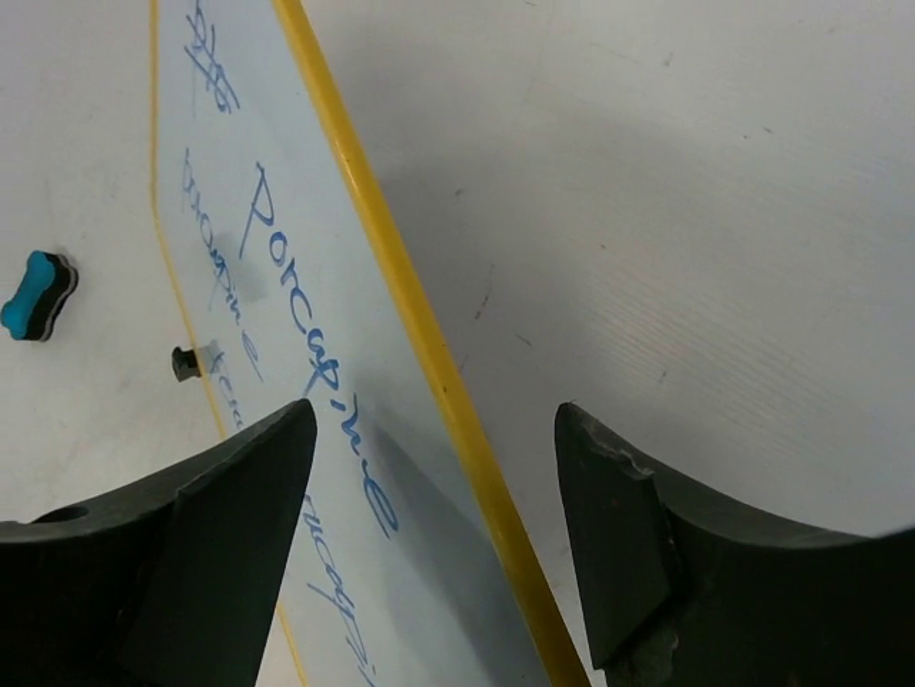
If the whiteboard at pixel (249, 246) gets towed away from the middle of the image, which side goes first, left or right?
left
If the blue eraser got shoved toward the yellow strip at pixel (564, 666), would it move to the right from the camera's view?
yes
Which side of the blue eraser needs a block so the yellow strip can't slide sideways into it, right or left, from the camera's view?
right
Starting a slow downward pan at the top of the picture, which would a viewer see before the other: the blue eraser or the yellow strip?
the blue eraser
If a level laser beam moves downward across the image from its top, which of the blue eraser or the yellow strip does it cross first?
the blue eraser
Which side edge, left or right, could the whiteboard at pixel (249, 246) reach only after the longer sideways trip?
right
